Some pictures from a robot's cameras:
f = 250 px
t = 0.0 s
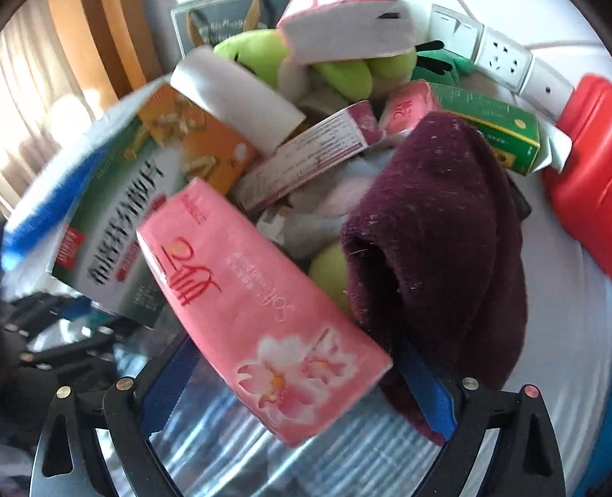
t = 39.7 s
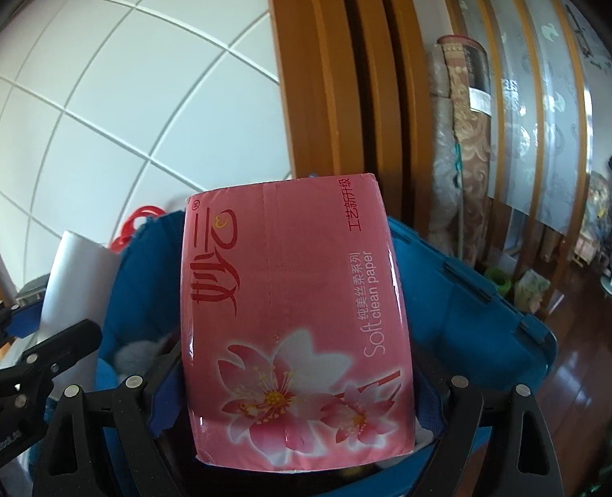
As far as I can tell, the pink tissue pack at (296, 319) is 8 cm from the camera.
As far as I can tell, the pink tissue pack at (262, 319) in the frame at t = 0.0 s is 8 cm from the camera.
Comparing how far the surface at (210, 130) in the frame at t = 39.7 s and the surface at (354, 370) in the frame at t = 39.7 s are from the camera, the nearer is the surface at (354, 370) in the frame at t = 39.7 s.
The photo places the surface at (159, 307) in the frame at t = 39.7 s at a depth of 38 cm.
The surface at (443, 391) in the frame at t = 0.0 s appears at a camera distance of 6 cm.
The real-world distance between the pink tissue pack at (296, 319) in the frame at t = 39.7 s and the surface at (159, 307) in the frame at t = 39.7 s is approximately 40 cm.
